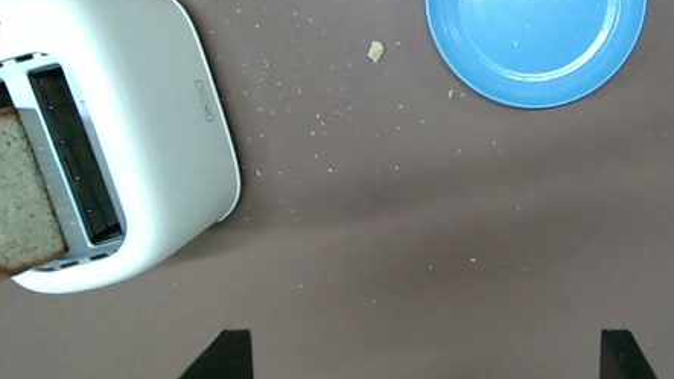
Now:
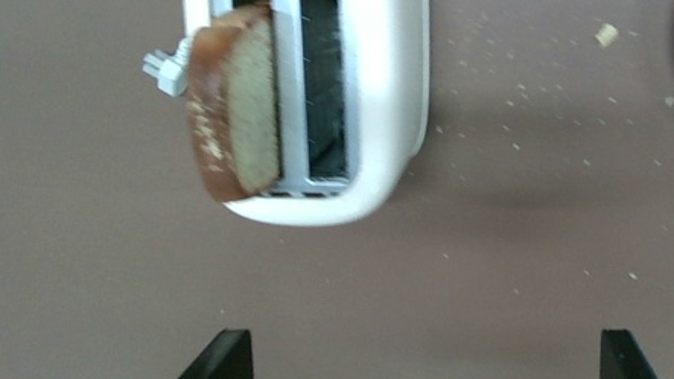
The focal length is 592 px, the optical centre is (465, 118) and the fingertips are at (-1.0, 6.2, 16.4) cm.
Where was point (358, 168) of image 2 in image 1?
[126, 223]
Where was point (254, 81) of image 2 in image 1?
out of view
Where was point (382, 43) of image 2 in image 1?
[115, 111]
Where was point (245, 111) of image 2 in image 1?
out of view
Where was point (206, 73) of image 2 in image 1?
out of view
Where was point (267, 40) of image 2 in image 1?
[13, 134]
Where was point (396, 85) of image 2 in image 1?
[143, 145]
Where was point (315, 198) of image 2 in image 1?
[100, 259]
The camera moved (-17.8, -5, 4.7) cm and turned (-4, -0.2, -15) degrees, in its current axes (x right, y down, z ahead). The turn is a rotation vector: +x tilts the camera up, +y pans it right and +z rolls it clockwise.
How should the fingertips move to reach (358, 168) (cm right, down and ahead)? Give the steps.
Same point in image 1: (126, 223)
Lens distortion: small
Without the rotation = (126, 223) rotated by (4, 0.2, 15) degrees = (120, 91)
Parallax in x = 120 - 358 = -238 px
Pixels from centre = 120 - 465 = -345 px
Depth = (focal length × move right - pixels from centre × move ahead) / parallax = (592 × (-17.8) - (-345) × 4.7) / (-238) = (-10537.6 - (-1621.5)) / (-238) = -8916.1 / (-238) = 37.5 cm
Right of the camera = (x - centre x) × depth / focal length = (358 - 465) × 37.5 / 592 = -6.8 cm
Down from the camera = (y - centre y) × depth / focal length = (168 - 118) × 37.5 / 592 = 3.2 cm
From the fingertips = (right, down, depth) - fingertips = (-6.8, 3.2, 37.5) - (-1.0, 6.2, 16.4) = (-5.8, -3.0, 21.1) cm
If I closed now, would that point be between the fingertips? no
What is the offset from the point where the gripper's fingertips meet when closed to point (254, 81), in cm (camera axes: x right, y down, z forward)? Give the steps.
Same point in image 1: out of view, so can't triangulate
Estimated depth ≈ 33.3 cm
Right of the camera = (x - centre x) × depth / focal length = (254 - 465) × 33.3 / 592 = -11.9 cm
Down from the camera = (y - centre y) × depth / focal length = (81 - 118) × 33.3 / 592 = -2.1 cm
From the fingertips = (right, down, depth) - fingertips = (-11.9, -2.1, 33.3) - (-1.0, 6.2, 16.4) = (-10.9, -8.3, 16.9) cm
If I closed now, would that point be between the fingertips? no
